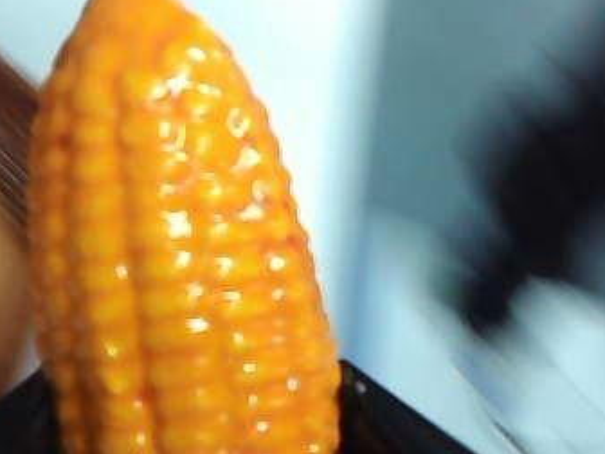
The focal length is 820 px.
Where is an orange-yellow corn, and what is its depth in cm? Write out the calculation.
Pixel: (177, 334)
Endpoints: (36, 331), (321, 304)
Apparent span = √((321 - 36)² + (331 - 304)²) = 286 px
True span ≈ 4.1 cm
Distance = focal length × true span / apparent span = 820 × 4.1 / 286 = 11.8 cm
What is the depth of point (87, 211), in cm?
11.0
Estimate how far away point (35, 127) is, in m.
0.121
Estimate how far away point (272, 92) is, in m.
0.532
